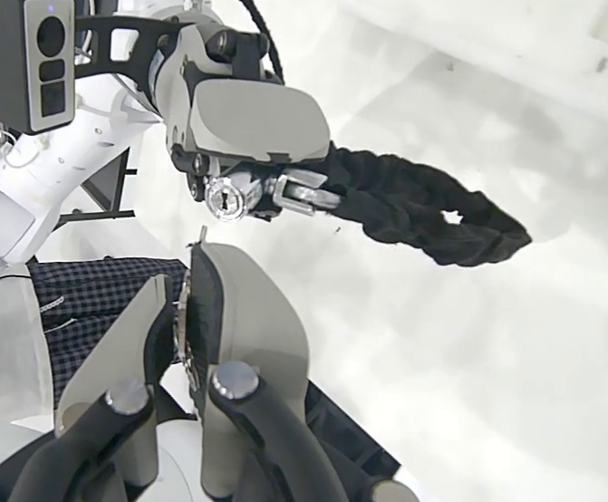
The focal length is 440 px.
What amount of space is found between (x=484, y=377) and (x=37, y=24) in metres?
0.497

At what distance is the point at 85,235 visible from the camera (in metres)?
2.337

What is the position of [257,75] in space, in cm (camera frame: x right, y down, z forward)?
(-2.3, -8.1, 20.6)

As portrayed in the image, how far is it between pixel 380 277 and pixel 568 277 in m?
0.186

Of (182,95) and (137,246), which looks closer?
(182,95)

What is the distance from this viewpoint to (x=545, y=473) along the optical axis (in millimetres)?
463

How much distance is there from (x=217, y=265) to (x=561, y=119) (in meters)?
0.420

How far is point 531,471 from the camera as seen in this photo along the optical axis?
470mm

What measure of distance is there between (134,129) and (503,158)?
13.86 inches

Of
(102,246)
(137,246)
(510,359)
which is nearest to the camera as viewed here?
(510,359)

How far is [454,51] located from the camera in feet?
1.458

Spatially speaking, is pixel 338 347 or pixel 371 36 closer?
pixel 371 36

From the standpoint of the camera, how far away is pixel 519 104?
452mm

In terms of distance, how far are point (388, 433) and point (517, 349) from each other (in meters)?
0.191

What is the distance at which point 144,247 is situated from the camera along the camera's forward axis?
196.1 cm

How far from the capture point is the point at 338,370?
60.2 cm

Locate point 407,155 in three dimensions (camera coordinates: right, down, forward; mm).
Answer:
(108, -104, 522)

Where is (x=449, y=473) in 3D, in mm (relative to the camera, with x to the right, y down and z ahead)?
(163, 254, 522)

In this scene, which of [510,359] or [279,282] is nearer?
[510,359]

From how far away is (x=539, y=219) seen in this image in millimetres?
452

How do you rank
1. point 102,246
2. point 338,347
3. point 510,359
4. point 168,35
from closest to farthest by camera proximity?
point 168,35
point 510,359
point 338,347
point 102,246

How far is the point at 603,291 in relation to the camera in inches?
16.73

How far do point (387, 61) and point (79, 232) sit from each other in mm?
2365
